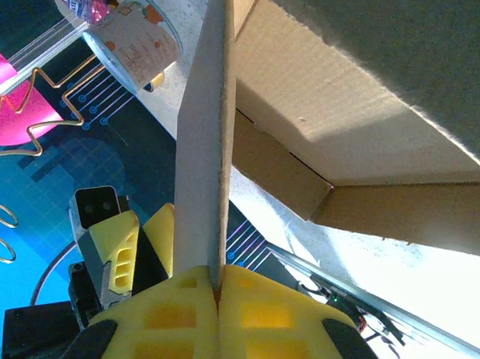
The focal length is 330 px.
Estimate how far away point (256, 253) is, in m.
0.87
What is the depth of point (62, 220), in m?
0.76
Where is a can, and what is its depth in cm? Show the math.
Position in the image: (133, 37)
Opposite edges: (111, 11), (161, 72)
Span in pixels = sqrt((161 - 111)^2 + (72 - 11)^2) = 79 px
Physical span ≈ 7.0 cm
Distance = focal length * physical span / span in pixels = 330 * 7.0 / 79 = 29.2 cm
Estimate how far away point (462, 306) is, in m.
0.27
